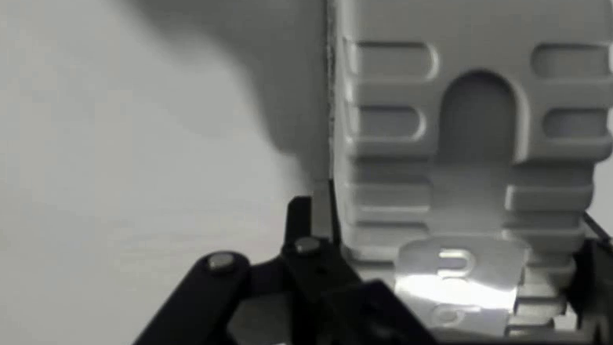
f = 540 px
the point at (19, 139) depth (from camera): 16.6 cm.
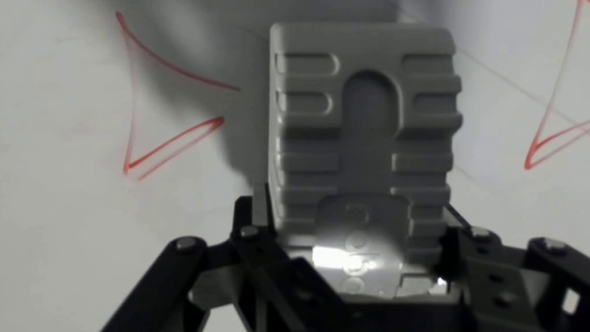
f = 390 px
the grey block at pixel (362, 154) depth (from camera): 12.5 cm.
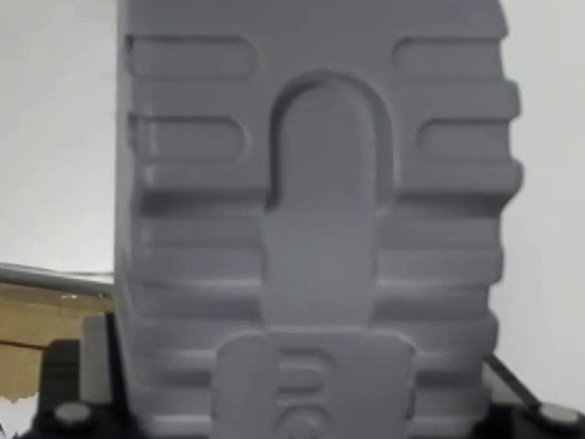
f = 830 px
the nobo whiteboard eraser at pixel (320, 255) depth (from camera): 12.8 cm.
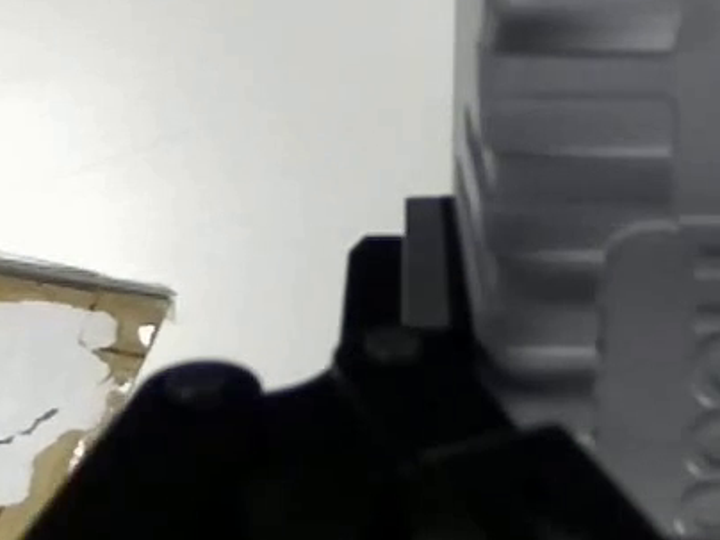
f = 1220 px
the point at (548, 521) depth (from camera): 9.3 cm.
